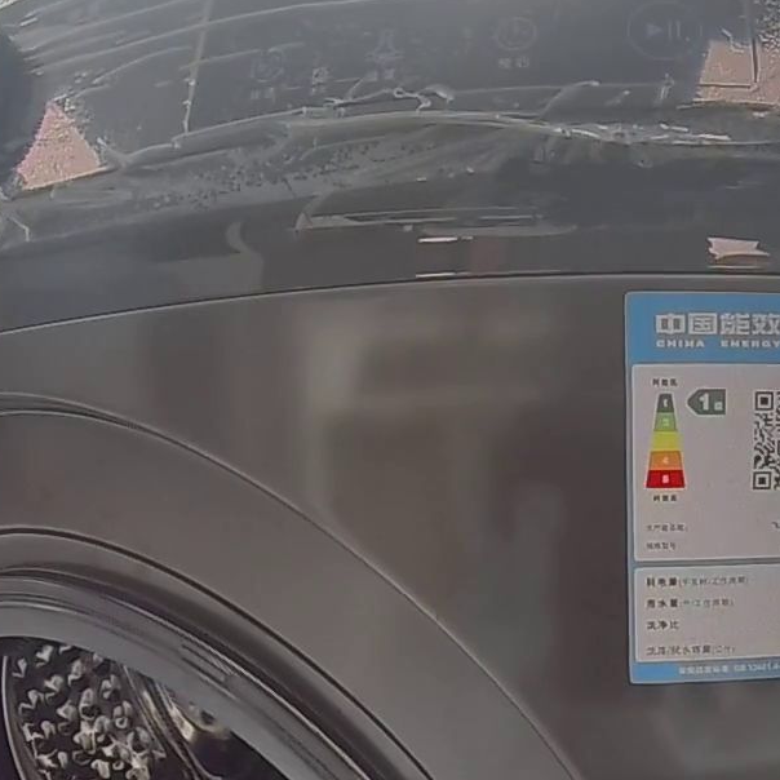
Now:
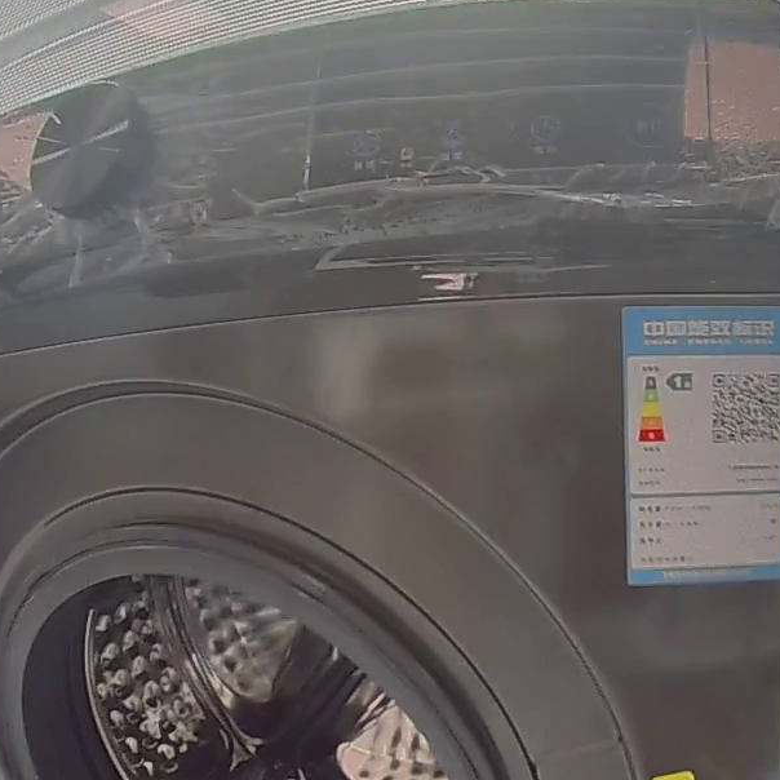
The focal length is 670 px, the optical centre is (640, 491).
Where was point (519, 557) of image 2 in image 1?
[481, 639]
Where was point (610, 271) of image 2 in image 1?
[609, 240]
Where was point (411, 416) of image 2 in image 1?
[328, 445]
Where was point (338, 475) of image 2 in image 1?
[236, 525]
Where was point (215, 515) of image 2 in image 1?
[91, 571]
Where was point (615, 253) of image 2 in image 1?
[616, 214]
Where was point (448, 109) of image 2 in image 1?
[384, 15]
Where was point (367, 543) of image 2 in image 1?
[278, 615]
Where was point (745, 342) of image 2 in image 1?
out of view
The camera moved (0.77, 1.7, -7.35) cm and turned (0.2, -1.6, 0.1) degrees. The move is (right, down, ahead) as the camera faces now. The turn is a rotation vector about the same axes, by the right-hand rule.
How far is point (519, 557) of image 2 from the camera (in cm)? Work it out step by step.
Match in image 1: (481, 639)
Lens distortion: small
Corrected for the turn = (481, 639) rotated by (-0.2, 1.6, -0.1) degrees = (501, 641)
Parallax in y = 641 - 557 = 84 px
Pixels from centre = 641 - 491 = 150 px
Depth = (focal length * move down - pixels from centre * move ahead) / parallax = (670 * 1.7 - 150 * (-7.35)) / 84 = (1139 - (-1102.5)) / 84 = 2241.5 / 84 = 26.7 cm
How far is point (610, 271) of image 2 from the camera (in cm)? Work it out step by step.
Match in image 1: (609, 240)
Lens distortion: too large to triangulate
Estimated depth ~ 23.6 cm
